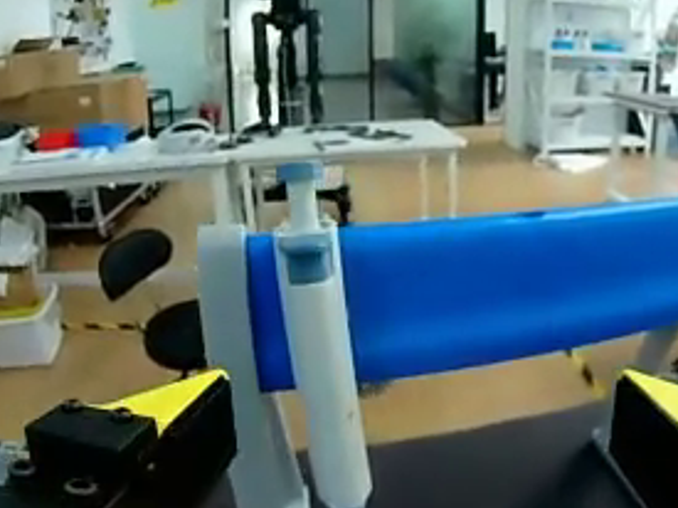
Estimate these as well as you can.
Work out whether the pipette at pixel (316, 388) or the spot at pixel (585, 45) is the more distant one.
The spot at pixel (585, 45).
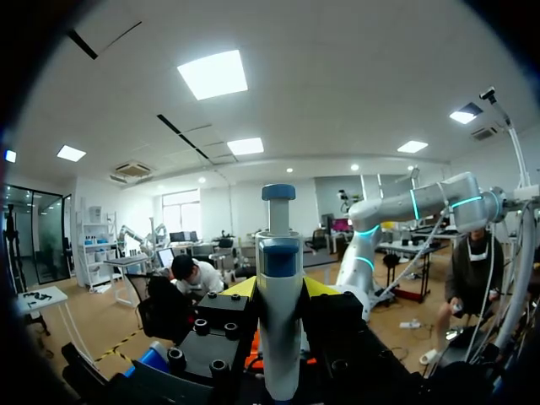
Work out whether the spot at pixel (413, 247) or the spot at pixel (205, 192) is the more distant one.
The spot at pixel (205, 192).
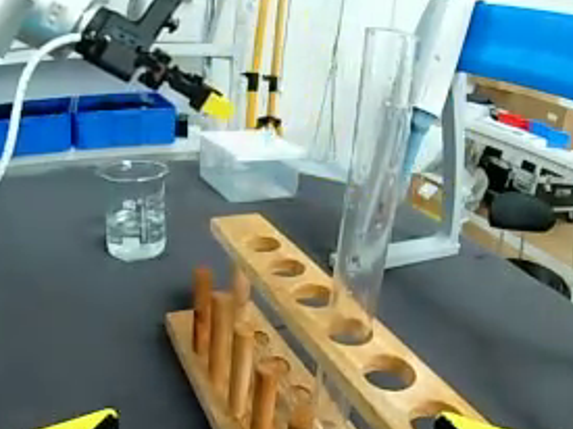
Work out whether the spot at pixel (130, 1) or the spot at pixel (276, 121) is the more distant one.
The spot at pixel (276, 121).
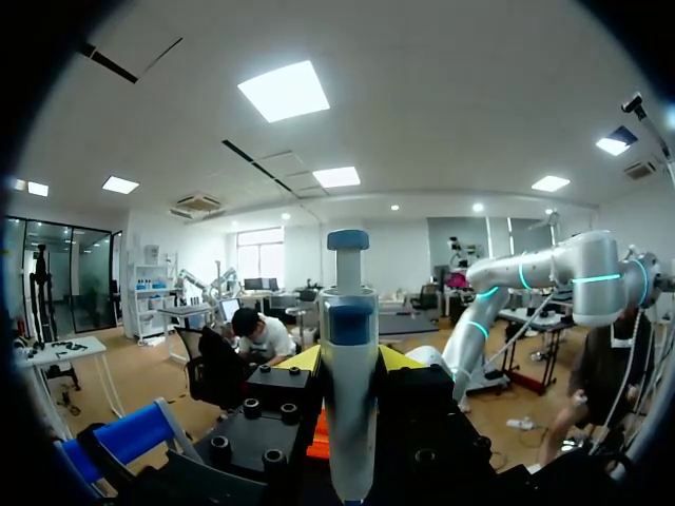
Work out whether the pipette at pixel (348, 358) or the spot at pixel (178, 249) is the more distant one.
The spot at pixel (178, 249).
